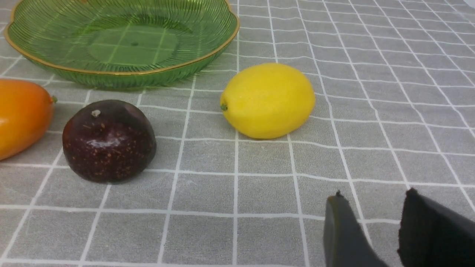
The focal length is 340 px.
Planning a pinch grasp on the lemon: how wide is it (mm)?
80 millimetres, roughly.
